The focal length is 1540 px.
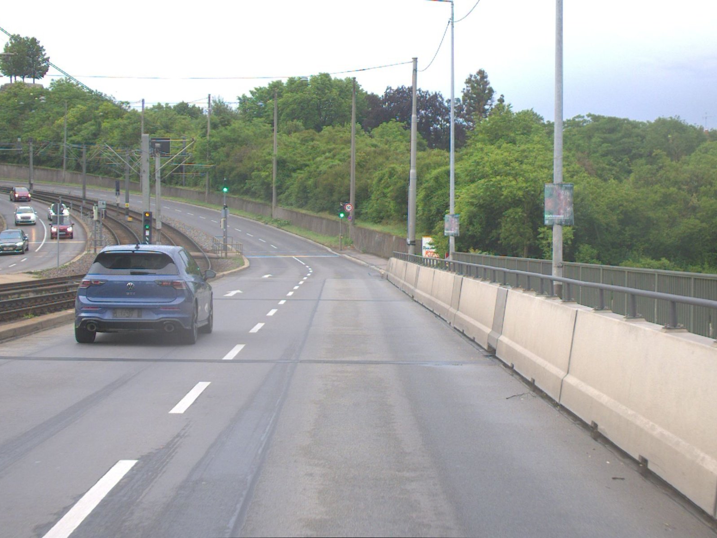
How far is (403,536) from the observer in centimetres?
817

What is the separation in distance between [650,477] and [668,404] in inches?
20.8

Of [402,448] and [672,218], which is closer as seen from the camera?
[402,448]

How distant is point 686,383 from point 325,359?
425 inches

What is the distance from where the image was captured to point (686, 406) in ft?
32.3

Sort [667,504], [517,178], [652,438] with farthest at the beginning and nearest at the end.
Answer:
[517,178], [652,438], [667,504]

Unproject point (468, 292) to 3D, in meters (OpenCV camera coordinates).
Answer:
(2.06, 0.44, 28.80)

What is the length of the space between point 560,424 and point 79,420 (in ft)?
13.5

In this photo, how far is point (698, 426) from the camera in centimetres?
947

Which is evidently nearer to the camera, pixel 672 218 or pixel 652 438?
pixel 652 438

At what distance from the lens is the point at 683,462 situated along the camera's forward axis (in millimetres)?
9536

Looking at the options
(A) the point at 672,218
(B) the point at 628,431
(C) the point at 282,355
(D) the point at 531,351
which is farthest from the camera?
(A) the point at 672,218

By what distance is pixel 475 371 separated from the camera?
1897 cm

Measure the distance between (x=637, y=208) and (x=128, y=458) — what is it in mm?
61728

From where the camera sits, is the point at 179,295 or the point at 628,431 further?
the point at 179,295

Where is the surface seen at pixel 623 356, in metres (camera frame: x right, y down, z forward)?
(2.11, 0.69, 12.25)

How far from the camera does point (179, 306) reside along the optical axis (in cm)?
2130

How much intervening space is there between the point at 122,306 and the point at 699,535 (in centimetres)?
1393

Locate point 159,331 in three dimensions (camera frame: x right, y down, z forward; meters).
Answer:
(-2.75, 0.86, 21.19)

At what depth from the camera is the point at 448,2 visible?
192ft

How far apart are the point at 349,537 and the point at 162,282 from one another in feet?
44.2

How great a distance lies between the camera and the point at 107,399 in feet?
48.9

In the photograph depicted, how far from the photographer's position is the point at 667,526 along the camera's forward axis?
8.61 m
